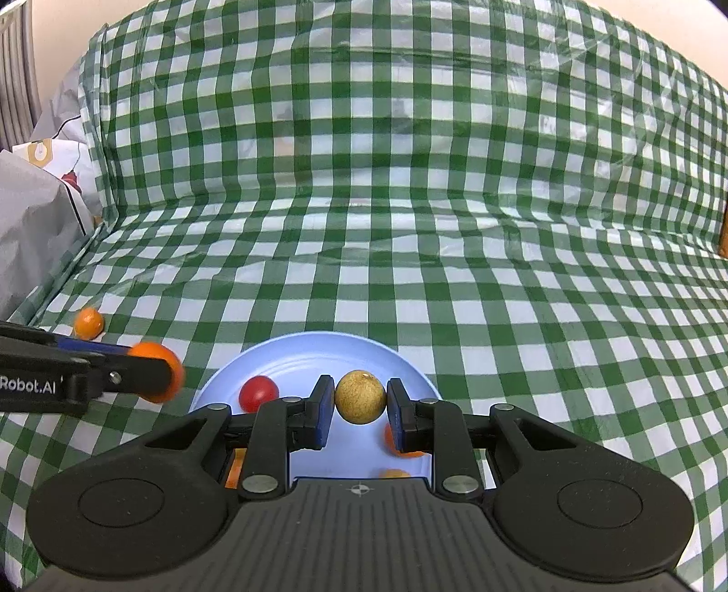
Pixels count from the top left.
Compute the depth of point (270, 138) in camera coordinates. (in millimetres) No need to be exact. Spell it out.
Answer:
Four hundred eighty-four millimetres.
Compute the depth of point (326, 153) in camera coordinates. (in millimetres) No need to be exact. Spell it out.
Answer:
Four hundred ninety-seven millimetres.
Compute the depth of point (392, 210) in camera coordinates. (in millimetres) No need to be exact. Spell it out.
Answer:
Four hundred eighty-nine millimetres.
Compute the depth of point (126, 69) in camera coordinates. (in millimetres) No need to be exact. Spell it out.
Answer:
Three hundred eighty-nine millimetres.
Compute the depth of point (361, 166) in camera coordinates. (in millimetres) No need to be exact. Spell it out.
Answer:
Five hundred ten millimetres.
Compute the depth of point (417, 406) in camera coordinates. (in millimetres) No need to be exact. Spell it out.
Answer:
One hundred four millimetres.
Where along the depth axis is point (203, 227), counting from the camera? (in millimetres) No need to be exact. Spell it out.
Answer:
Four hundred seventy-seven millimetres.
